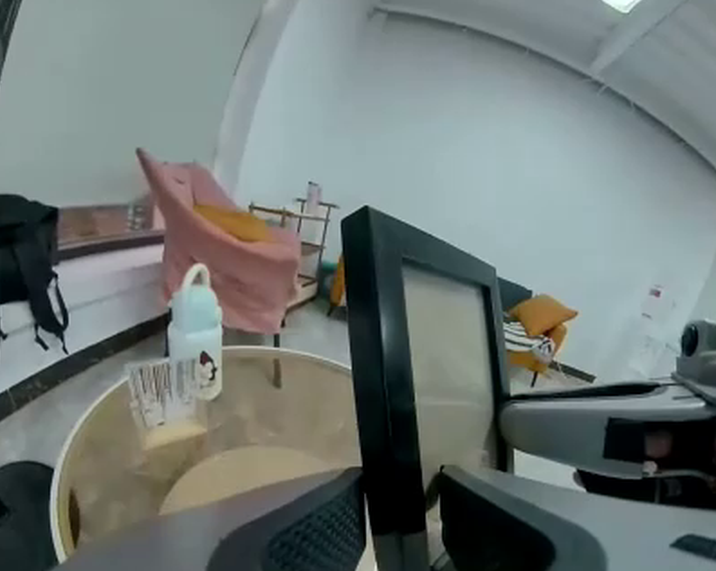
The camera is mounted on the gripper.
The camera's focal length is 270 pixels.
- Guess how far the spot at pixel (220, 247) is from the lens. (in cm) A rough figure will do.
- 94 cm
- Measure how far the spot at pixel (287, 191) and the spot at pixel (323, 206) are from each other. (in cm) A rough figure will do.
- 31 cm
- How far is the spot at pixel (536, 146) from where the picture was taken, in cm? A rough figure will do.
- 199 cm
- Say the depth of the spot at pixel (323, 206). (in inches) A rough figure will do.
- 89 in
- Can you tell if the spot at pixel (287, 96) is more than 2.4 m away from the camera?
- No
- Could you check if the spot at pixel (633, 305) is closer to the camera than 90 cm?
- No
